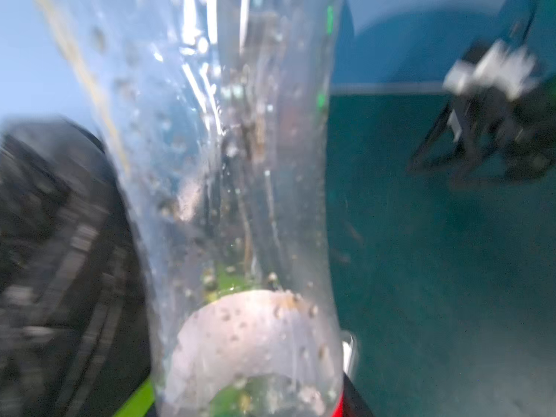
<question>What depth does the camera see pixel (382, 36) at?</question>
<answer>Estimated at 521 mm.</answer>
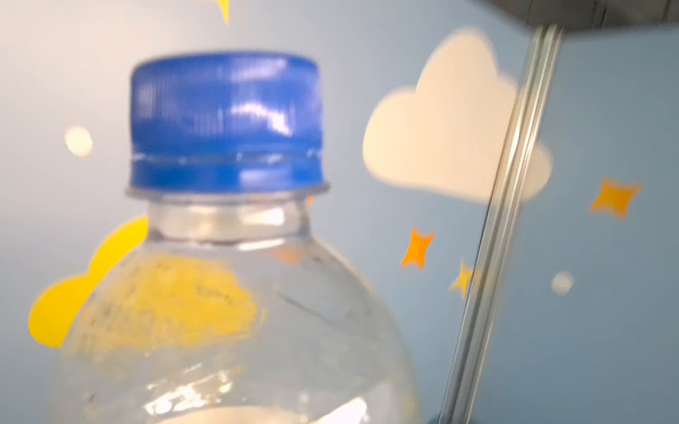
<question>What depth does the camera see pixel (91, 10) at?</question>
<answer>Estimated at 330 mm.</answer>
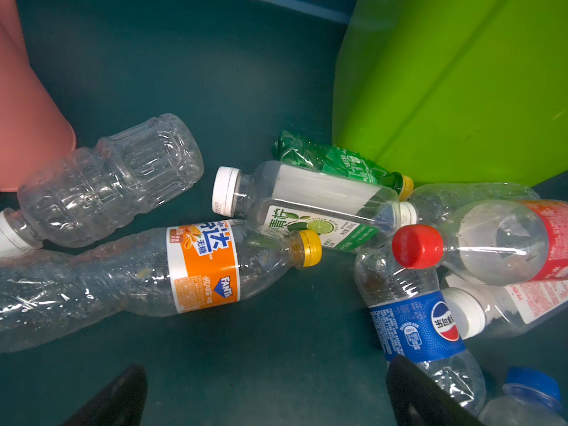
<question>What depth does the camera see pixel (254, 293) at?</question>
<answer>Estimated at 179 mm.</answer>
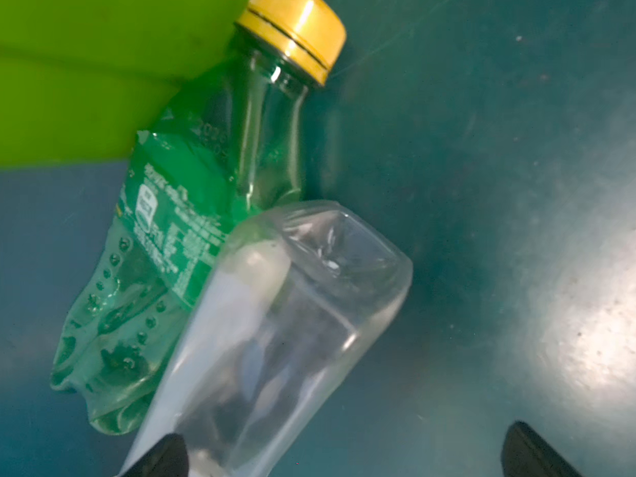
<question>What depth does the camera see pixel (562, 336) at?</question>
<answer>Estimated at 115 mm.</answer>
